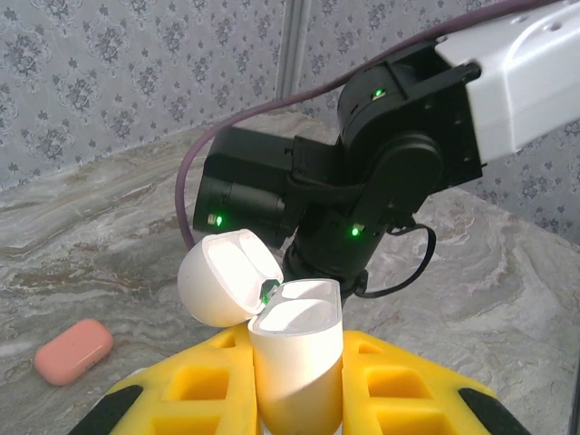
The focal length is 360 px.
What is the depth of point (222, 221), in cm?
21.2
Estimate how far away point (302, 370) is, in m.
0.068
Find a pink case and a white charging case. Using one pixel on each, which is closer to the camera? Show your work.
Pink case: at (74, 350), depth ≈ 32.1 cm
White charging case: at (299, 372), depth ≈ 6.8 cm
Comparison: 6.8 < 32.1
Answer: white charging case
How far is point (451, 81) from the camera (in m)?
0.151
